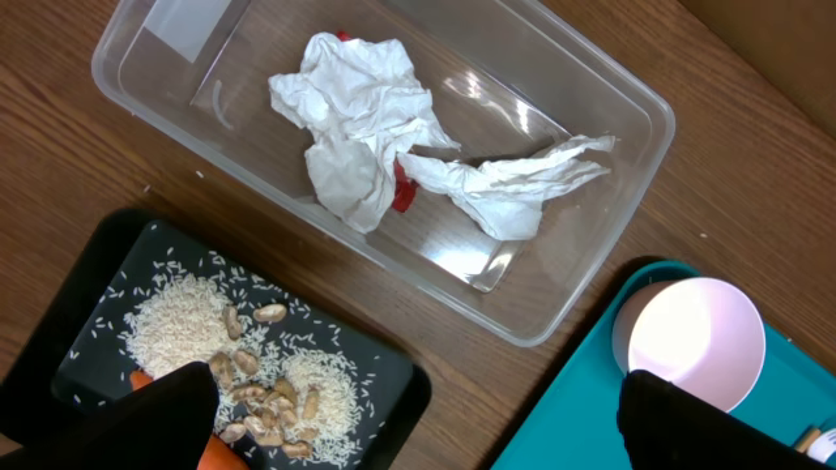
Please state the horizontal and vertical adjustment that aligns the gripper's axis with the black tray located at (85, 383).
0.264 m left, then 0.177 m down
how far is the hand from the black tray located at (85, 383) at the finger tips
Approximately 0.362 m
